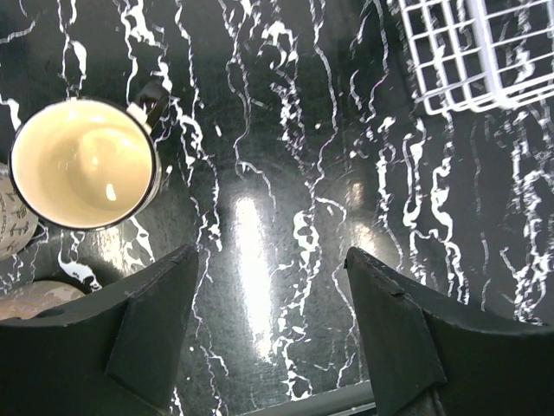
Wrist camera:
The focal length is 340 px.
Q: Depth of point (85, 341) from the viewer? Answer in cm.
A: 6.1 centimetres.
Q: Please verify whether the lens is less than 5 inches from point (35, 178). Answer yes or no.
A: No.
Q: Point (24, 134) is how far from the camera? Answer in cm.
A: 21.3 centimetres.
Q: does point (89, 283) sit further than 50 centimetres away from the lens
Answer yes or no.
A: No.
